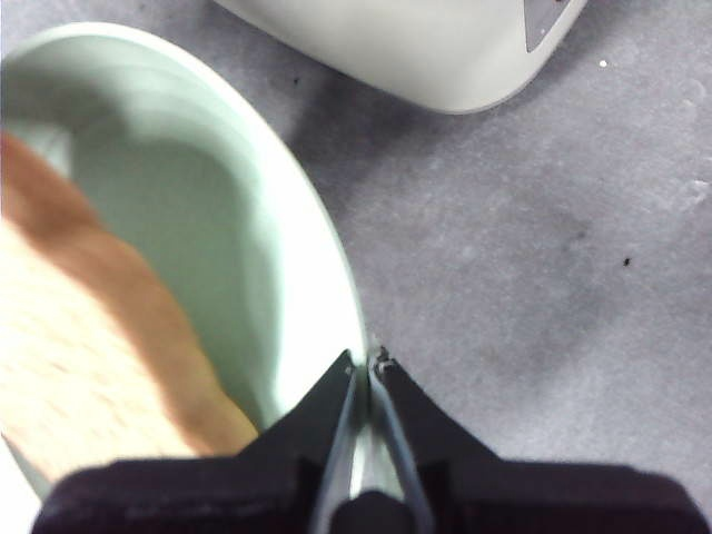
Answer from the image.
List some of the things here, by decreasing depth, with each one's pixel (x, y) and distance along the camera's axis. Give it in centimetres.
1. white toaster: [447, 56], 20.8 cm
2. bread slice: [100, 363], 15.5 cm

